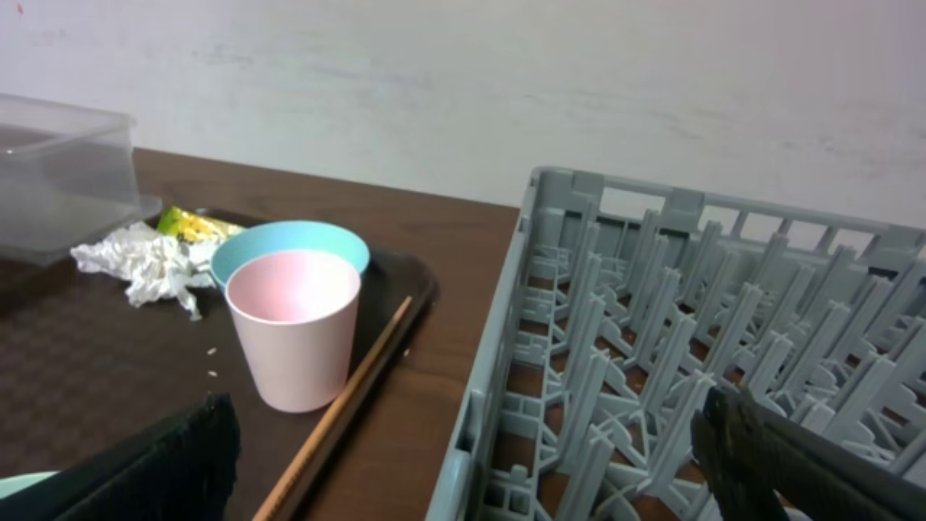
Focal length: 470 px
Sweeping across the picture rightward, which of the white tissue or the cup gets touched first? the white tissue
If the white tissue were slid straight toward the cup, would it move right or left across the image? right
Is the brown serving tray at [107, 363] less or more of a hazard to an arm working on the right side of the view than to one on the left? less
